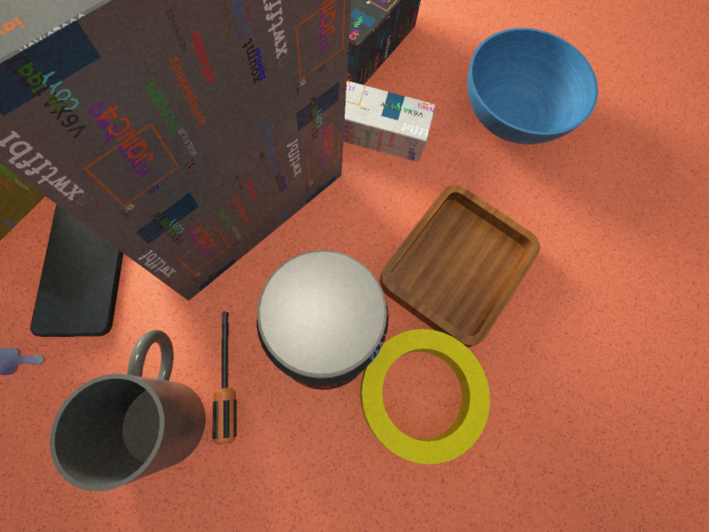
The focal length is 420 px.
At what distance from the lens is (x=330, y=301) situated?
0.269 meters

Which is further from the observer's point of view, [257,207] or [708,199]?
[708,199]

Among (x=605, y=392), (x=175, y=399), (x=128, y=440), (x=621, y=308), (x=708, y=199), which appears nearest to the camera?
(x=175, y=399)

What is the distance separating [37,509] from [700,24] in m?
0.891

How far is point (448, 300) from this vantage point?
0.410 meters

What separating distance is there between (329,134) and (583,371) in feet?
1.051

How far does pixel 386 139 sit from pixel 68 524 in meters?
0.437

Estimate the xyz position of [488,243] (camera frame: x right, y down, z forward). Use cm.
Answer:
(13.7, -2.3, 43.1)

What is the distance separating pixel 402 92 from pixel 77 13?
1.263 ft

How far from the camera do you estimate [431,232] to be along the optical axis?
431mm

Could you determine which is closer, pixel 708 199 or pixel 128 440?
pixel 128 440

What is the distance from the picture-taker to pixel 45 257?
39.5cm

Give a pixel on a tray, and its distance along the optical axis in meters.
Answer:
(460, 265), 0.422 meters

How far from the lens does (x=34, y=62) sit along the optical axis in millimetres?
152

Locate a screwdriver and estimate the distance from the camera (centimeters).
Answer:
(224, 397), 35.7 centimeters

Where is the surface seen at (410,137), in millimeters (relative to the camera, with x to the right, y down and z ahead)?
(56, -128, 423)

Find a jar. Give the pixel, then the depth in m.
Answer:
(322, 318), 0.265 m

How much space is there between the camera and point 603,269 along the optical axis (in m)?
0.433

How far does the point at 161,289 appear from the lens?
15.77 inches

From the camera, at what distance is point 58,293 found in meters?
0.386
